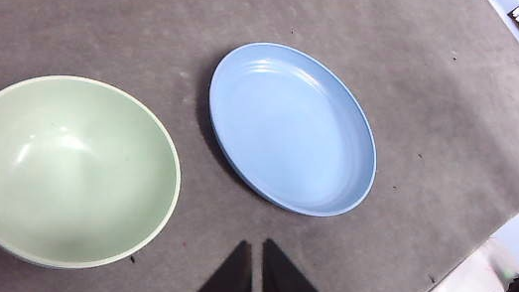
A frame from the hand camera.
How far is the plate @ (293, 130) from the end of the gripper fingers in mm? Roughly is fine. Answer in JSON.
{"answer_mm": 362}
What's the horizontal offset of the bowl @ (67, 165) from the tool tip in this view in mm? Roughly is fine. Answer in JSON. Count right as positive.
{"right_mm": -144}
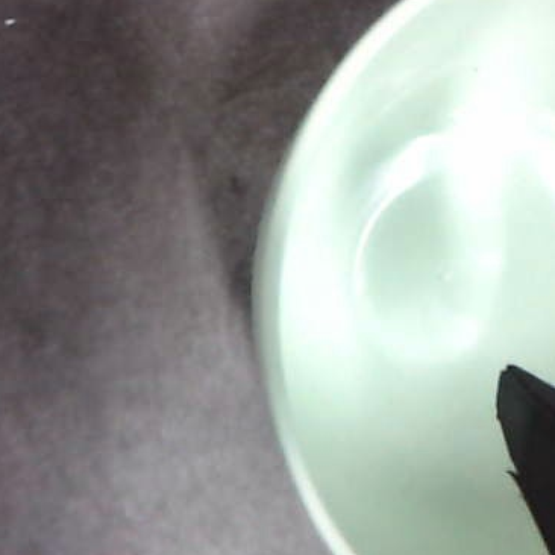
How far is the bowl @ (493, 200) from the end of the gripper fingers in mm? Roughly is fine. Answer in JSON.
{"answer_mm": 91}
